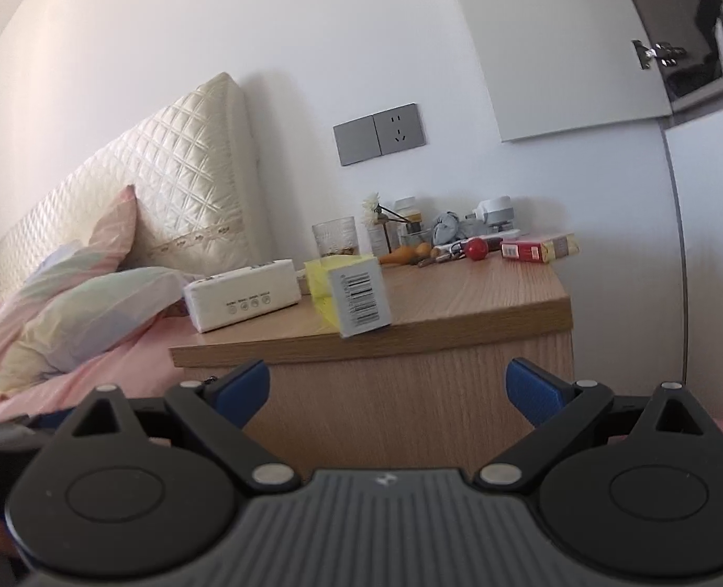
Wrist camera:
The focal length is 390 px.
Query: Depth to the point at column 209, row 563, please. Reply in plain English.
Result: Estimated at 3.8 centimetres.
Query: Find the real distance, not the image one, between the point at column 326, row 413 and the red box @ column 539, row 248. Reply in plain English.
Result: roughly 26.7 centimetres
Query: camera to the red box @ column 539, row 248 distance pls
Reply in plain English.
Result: It's 36.8 centimetres away.
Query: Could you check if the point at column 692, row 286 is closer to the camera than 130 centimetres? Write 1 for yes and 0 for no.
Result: 1
